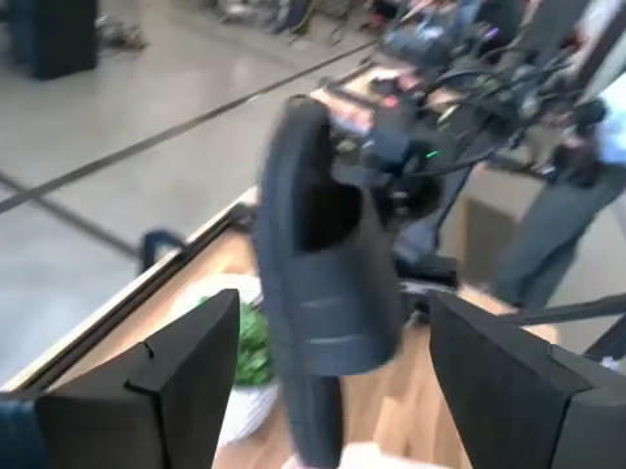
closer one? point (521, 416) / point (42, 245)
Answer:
Point (521, 416)
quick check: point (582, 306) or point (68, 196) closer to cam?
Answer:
Point (582, 306)
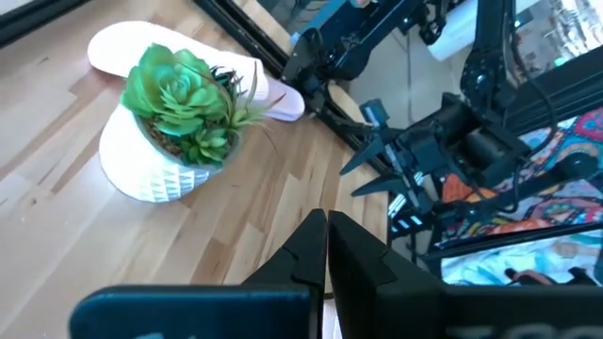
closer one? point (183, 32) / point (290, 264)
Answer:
Point (290, 264)
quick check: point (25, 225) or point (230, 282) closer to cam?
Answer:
Point (25, 225)
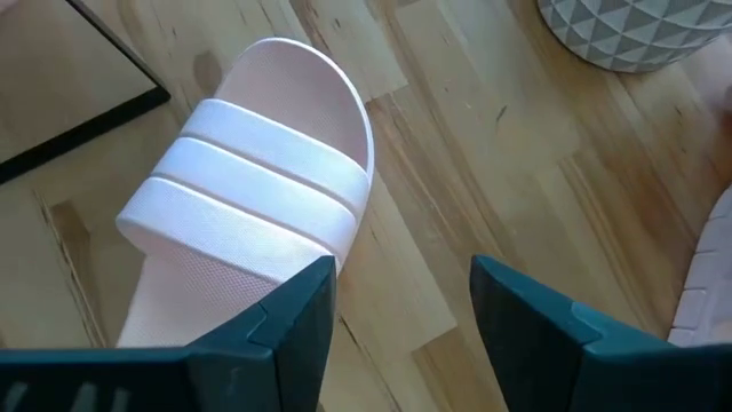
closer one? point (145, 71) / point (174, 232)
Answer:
Point (174, 232)
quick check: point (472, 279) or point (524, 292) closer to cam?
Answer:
Point (524, 292)
